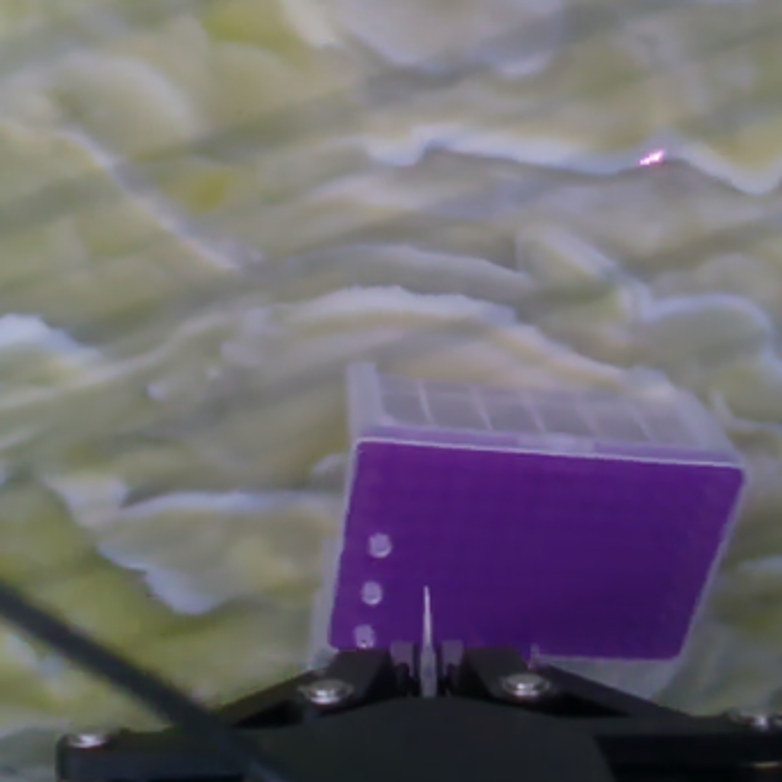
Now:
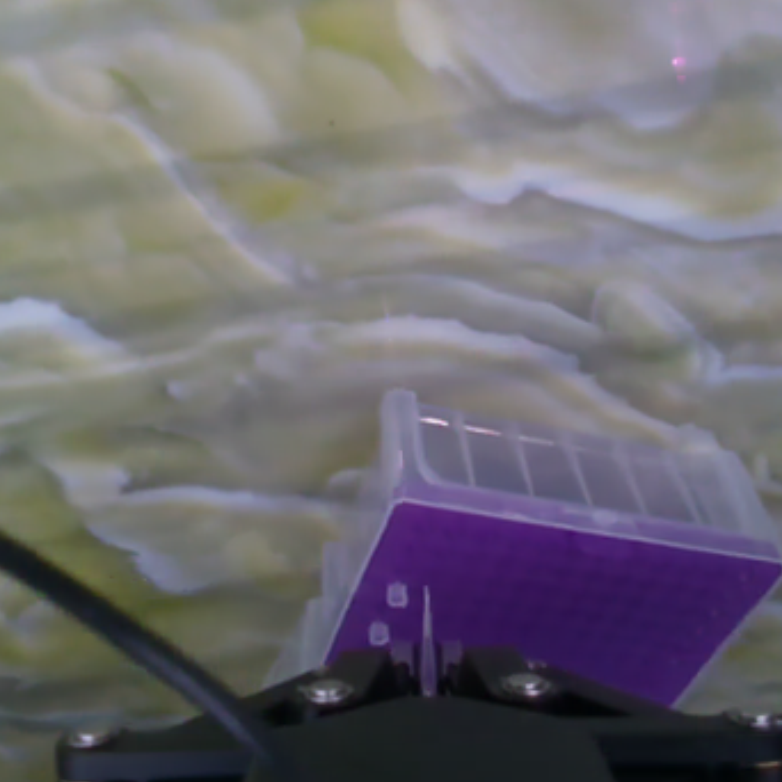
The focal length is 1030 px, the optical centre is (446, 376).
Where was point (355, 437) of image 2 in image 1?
[330, 421]
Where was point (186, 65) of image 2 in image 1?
[113, 74]
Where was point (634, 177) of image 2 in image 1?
[521, 122]
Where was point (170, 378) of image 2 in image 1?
[149, 379]
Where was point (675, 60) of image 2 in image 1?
[528, 8]
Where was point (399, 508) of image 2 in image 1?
[361, 449]
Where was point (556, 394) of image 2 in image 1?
[504, 350]
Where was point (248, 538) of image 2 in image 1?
[247, 543]
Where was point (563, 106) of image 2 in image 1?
[442, 64]
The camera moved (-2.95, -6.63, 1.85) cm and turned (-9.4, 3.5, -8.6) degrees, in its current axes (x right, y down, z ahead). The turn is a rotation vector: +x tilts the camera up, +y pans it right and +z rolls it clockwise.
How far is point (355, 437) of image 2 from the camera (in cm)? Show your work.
Match in image 1: (330, 421)
Lens distortion: small
With the camera's turn undone = (330, 421) rotated by (9.4, -3.5, 8.6) degrees = (272, 229)
Disparity in y = 229 - 437 = -208 px
Pixels from centre = 229 - 376 = -147 px
Depth = (focal length * move down - pixels from centre * move ahead) / disparity = (1030 * (-6.63) - (-147) * 1.85) / (-208) = (-6828.9 - (-271.95)) / (-208) = -6556.95 / (-208) = 31.5 cm
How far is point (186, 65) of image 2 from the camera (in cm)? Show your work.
Match in image 1: (113, 74)
Lens distortion: small
With the camera's turn undone = (113, 74) rotated by (9.4, -3.5, 8.6) degrees = (83, -187)
Disparity in y = -187 - 65 = -252 px
Pixels from centre = -187 - 376 = -563 px
Depth = (focal length * move down - pixels from centre * move ahead) / disparity = (1030 * (-6.63) - (-563) * 1.85) / (-252) = (-6828.9 - (-1041.55)) / (-252) = -5787.35 / (-252) = 23.0 cm
